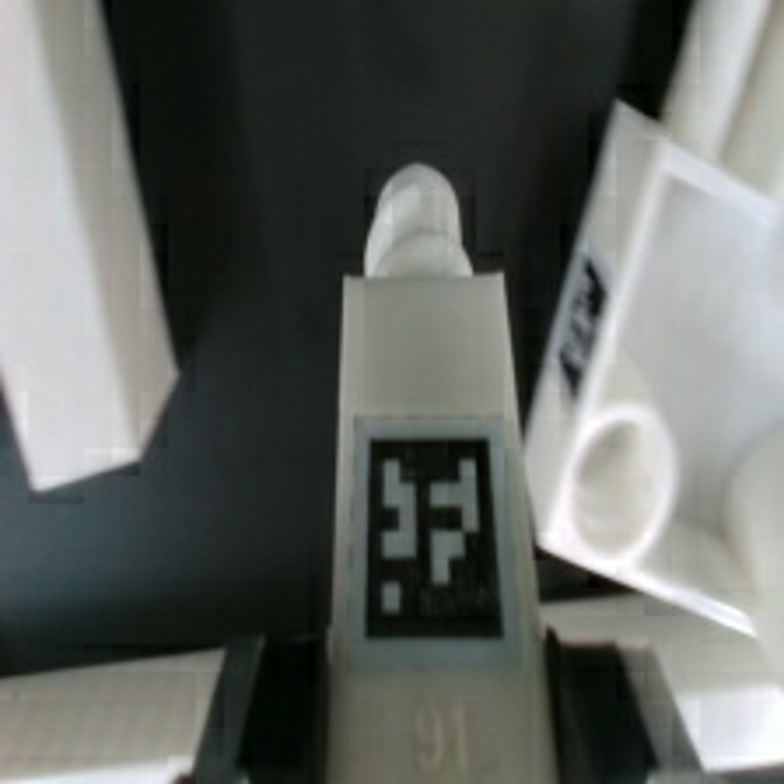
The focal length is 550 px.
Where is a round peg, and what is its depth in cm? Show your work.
Position in the image: (414, 222)
Edges: (376, 220), (460, 220)
Span in the image = 460 − 376 = 84 px
Physical span ≈ 1.6 cm
Distance from the camera = focal length × physical span / span in the image = 550 × 1.6 / 84 = 10.5 cm
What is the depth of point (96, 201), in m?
0.145
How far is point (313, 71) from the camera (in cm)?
15.8
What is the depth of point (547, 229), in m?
0.169
